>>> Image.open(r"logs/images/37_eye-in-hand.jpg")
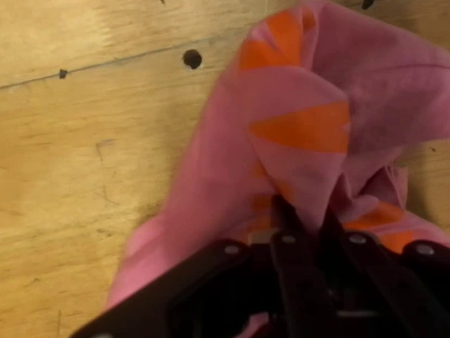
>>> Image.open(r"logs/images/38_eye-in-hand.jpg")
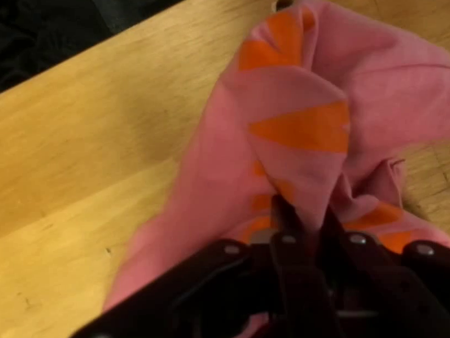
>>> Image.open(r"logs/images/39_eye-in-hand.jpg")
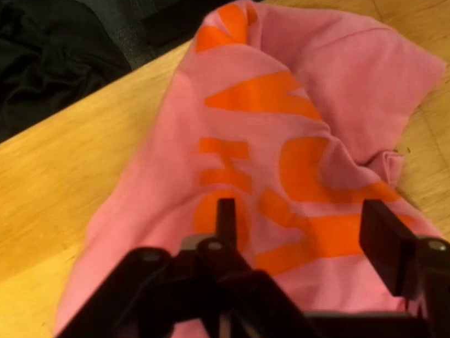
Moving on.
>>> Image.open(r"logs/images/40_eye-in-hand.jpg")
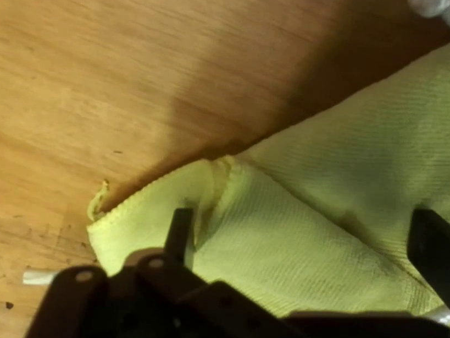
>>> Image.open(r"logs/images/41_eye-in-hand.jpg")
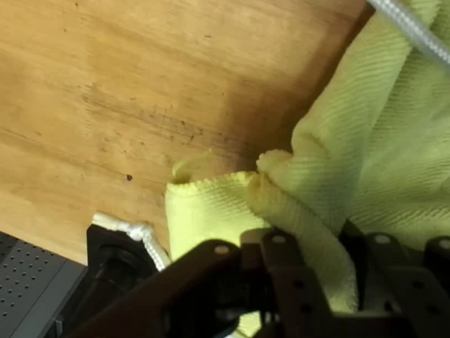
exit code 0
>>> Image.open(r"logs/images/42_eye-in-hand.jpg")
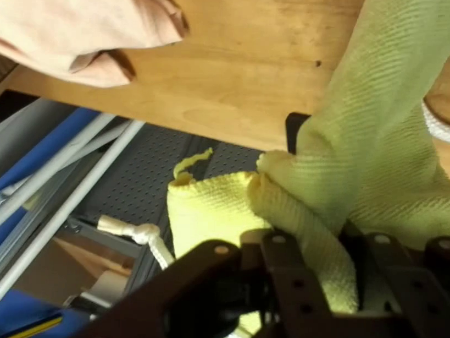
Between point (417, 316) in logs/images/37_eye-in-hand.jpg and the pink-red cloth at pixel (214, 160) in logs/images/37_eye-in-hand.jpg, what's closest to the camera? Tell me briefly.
Point (417, 316) in logs/images/37_eye-in-hand.jpg is in front.
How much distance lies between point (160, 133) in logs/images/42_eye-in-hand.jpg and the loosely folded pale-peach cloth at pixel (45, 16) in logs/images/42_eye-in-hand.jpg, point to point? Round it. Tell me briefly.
That's roughly 37 inches.
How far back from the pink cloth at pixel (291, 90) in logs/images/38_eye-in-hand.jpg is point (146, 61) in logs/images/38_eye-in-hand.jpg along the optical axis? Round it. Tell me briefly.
Point (146, 61) in logs/images/38_eye-in-hand.jpg is farther by 2 inches.
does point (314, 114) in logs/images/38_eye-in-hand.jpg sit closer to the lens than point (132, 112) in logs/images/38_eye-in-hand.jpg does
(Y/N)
Y
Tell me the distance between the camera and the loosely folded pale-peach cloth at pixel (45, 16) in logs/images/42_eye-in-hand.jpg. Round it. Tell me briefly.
Its depth is about 14 inches.
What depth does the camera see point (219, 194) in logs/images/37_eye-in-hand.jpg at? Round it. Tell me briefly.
It's about 7 inches away.
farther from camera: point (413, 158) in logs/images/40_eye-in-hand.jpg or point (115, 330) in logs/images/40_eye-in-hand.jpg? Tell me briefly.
Point (413, 158) in logs/images/40_eye-in-hand.jpg is the more distant one.
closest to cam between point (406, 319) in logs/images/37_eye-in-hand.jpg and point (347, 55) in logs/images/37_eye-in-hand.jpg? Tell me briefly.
Point (406, 319) in logs/images/37_eye-in-hand.jpg is nearer.
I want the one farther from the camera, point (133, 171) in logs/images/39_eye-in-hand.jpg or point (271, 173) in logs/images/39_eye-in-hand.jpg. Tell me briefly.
Point (133, 171) in logs/images/39_eye-in-hand.jpg sits farther back.
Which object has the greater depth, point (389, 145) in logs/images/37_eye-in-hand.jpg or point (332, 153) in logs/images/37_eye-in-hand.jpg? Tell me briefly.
Point (389, 145) in logs/images/37_eye-in-hand.jpg is the more distant one.
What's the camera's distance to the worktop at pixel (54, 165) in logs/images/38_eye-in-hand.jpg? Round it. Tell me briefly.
Around 8 inches.
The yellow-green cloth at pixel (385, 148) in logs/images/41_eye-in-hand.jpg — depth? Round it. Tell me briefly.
Estimated at 6 inches.
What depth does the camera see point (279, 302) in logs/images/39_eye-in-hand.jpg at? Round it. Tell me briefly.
Looks like 4 inches.
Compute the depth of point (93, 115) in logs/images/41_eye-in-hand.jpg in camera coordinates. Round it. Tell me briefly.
I'd estimate 11 inches.
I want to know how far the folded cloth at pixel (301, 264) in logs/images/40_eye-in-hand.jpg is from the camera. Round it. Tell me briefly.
Roughly 6 inches.
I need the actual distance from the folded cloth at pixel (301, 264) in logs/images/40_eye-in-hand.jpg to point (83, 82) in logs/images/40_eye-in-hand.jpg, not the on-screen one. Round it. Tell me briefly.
Somewhere around 5 inches.
